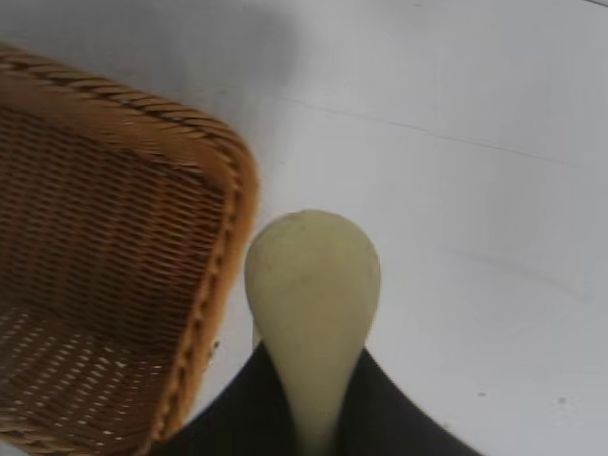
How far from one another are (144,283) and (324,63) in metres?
0.176

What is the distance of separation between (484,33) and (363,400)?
0.280 meters

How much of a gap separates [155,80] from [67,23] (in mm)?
67

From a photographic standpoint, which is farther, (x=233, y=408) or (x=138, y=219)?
(x=138, y=219)

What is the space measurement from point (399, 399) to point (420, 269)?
225 millimetres

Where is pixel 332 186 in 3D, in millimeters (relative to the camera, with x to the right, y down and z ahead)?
(18, -26, 303)

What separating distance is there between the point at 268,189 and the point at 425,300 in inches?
4.63

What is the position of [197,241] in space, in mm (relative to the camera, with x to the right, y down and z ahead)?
(-66, 9, 308)

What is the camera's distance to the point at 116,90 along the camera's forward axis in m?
0.241

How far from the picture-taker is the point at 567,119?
0.295 m

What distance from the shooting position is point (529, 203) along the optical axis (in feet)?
0.972

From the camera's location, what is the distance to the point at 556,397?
295 mm

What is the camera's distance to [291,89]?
0.305m

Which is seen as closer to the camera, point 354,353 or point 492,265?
point 354,353

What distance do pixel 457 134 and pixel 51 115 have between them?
0.245m

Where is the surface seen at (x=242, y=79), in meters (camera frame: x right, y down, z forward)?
(-0.038, -0.093, 0.306)

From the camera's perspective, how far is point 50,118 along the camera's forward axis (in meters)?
0.307

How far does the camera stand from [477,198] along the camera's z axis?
29.8 centimetres

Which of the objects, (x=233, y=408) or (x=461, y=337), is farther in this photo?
(x=461, y=337)

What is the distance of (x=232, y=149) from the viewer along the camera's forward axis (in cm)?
23.3

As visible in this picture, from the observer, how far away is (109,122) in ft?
0.886
